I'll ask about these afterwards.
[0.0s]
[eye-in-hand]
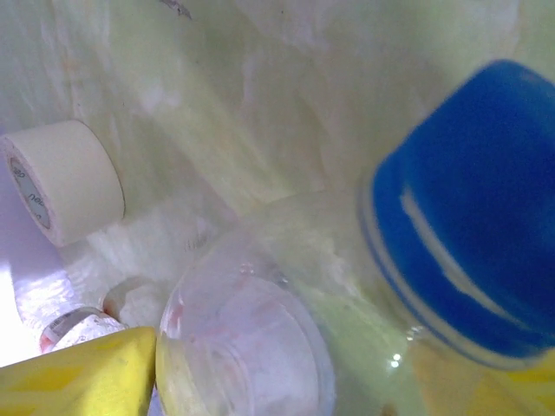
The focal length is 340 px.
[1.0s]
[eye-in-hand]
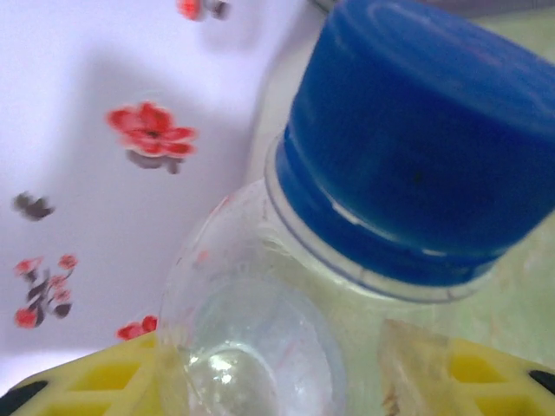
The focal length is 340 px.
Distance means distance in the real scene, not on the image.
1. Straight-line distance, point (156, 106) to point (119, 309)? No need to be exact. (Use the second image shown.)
around 315 millimeters
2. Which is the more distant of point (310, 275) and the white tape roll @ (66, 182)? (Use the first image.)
the white tape roll @ (66, 182)
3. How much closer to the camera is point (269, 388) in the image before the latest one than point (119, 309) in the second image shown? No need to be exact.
444 millimeters
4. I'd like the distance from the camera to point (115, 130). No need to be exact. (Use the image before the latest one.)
around 167 millimeters
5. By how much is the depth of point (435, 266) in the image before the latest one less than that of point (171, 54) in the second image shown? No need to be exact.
365 millimeters
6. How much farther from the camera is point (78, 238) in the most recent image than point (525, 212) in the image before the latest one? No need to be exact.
402 millimeters
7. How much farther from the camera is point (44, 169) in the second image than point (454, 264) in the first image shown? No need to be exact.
345 millimeters
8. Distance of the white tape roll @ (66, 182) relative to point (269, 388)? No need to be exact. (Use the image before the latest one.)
around 145 millimeters
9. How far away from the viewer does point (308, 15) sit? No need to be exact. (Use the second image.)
around 508 millimeters
